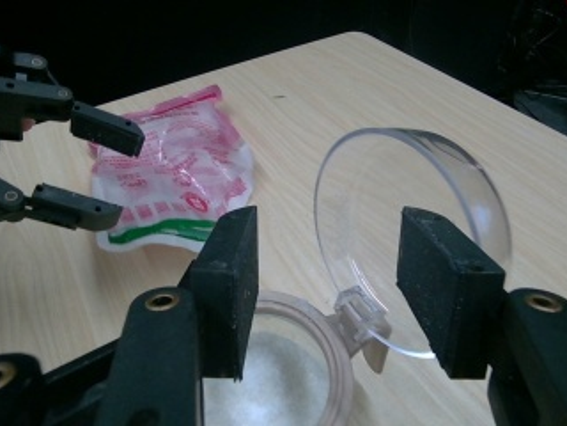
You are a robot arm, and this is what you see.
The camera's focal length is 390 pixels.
**please estimate depth for pixel (34, 270)
(a) 0.075 metres
(b) 0.309 metres
(c) 0.152 metres**
b

**Give me the difference in range between pixel (346, 47) and pixel (217, 309), the first being farther.
(a) 0.500 metres
(b) 1.022 metres
(c) 0.715 metres
(d) 1.460 metres**
a

**Tell me which of pixel (57, 208) and pixel (440, 281) sits nearer to the lens.
(a) pixel (440, 281)
(b) pixel (57, 208)**
a

